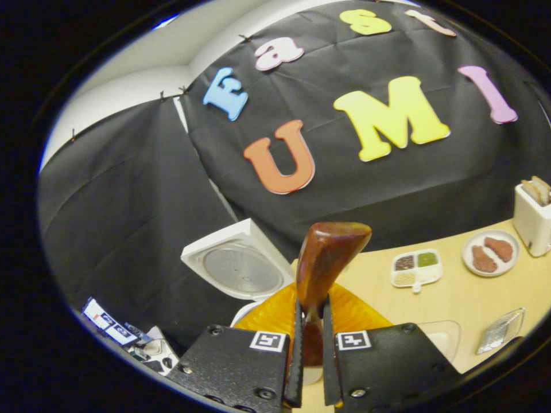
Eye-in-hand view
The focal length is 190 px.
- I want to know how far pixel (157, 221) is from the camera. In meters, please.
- 0.881 meters.
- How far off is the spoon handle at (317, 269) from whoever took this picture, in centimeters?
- 8.3 centimeters.
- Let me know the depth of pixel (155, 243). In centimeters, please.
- 91.4 centimeters.
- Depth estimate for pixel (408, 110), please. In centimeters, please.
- 42.6 centimeters.
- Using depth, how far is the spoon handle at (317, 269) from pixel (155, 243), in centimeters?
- 114.5 centimeters.
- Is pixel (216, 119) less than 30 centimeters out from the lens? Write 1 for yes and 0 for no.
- 0
